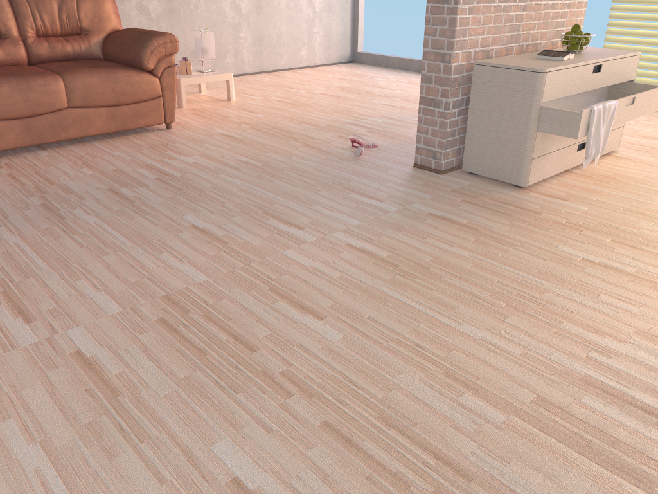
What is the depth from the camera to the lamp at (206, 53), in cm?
499.3
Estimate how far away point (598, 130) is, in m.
2.854
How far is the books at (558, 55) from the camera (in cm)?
311.0
